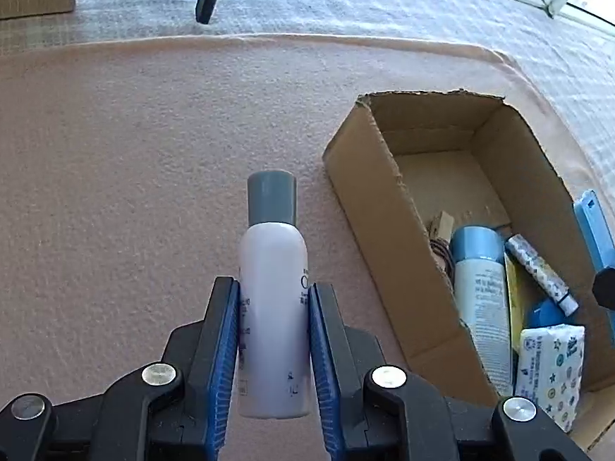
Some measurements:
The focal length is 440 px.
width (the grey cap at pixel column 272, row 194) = 1.4 centimeters.
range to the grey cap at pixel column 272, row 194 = 12.7 centimeters.
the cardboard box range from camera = 33.1 centimeters.
